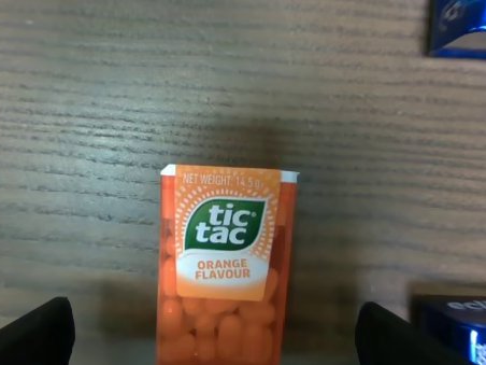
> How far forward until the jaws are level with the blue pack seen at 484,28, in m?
0.034 meters
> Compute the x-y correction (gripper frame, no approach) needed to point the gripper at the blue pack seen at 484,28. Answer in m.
right by 0.069 meters; up by 0.073 meters
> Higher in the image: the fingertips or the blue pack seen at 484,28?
the blue pack seen at 484,28
